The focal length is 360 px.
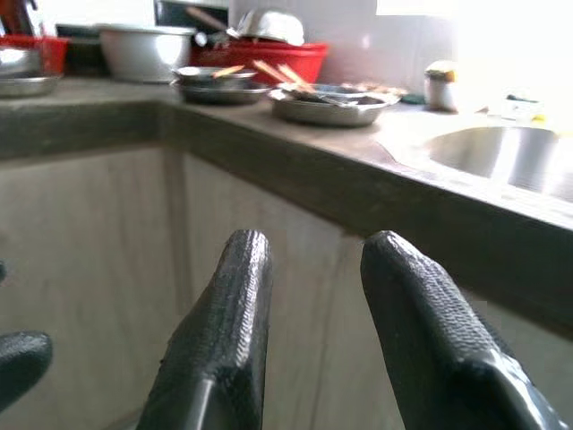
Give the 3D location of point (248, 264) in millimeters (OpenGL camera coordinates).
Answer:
(-8, -12, -80)

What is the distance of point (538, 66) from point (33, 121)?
0.880 meters

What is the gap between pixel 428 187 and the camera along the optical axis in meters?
0.312

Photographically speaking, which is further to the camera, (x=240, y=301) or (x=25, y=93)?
(x=25, y=93)

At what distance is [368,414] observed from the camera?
483 millimetres

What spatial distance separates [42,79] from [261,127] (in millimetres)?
388

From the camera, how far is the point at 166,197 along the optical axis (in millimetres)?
730

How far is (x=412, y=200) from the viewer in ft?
1.071

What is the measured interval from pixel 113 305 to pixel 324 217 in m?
0.539

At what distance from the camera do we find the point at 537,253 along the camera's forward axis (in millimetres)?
262

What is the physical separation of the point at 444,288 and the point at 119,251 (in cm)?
73.1

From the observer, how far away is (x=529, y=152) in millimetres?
649

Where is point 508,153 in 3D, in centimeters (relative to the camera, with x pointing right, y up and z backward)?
(40.2, 10.5, -64.9)

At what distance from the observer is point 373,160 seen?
36.2cm

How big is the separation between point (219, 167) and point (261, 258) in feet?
1.719

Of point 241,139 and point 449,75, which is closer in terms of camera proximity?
point 241,139

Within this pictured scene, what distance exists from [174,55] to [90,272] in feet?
1.710

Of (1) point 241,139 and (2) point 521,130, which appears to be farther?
(2) point 521,130

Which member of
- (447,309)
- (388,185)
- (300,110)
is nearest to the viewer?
(447,309)

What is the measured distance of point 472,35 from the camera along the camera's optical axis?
75.1cm

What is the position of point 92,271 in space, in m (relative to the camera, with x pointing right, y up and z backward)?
(-0.365, -0.114, -0.686)

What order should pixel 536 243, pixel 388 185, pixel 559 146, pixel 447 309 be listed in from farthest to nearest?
pixel 559 146 → pixel 388 185 → pixel 536 243 → pixel 447 309

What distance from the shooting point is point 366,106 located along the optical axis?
49.8 centimetres
